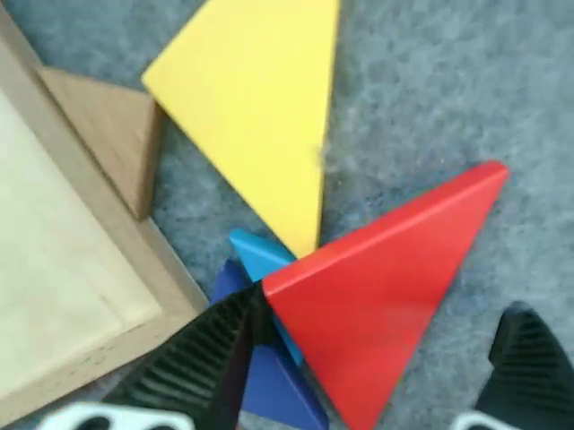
Estimate the camera's range to the wooden tray seen at x=166, y=273. Give it in meters.
0.118

Please report the distance between the lens and the red triangle seen at x=395, y=255. Give it in meters.
0.101

Which is farther from the spot the photo was taken from, the spot at x=510, y=408 or the spot at x=126, y=357?
spot at x=126, y=357

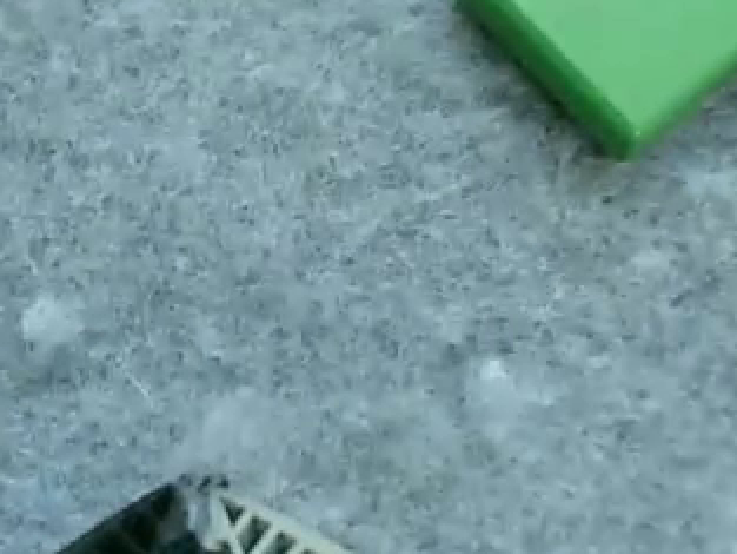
Estimate the camera's range to the spot at x=257, y=286. Give it in meters.
0.145

Please report the distance between the lens and the spot at x=516, y=177. Give it in meters.
0.149

